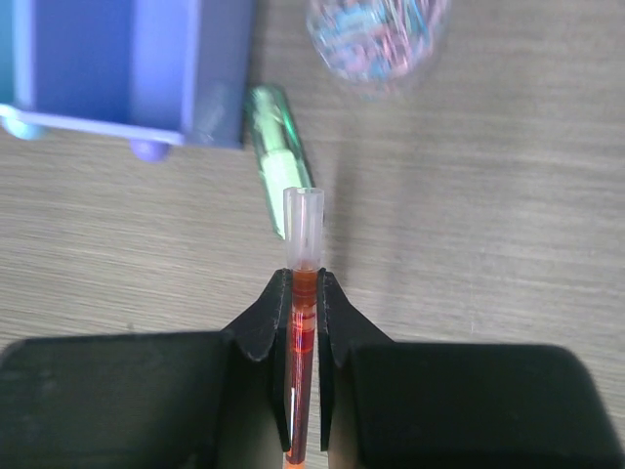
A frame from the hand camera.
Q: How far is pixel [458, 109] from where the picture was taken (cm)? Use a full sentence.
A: Seen from the camera, pixel [458, 109] lies at a depth of 19.9 cm.
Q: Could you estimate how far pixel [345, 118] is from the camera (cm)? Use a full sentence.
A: The camera is separated from pixel [345, 118] by 21.0 cm.
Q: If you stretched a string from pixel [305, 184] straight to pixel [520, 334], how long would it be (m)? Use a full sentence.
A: Going straight from pixel [305, 184] to pixel [520, 334] covers 0.146 m.
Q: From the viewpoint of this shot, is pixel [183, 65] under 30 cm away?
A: Yes.
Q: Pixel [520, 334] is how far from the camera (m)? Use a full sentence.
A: Seen from the camera, pixel [520, 334] lies at a depth of 0.212 m.
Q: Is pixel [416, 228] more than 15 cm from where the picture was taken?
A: Yes.
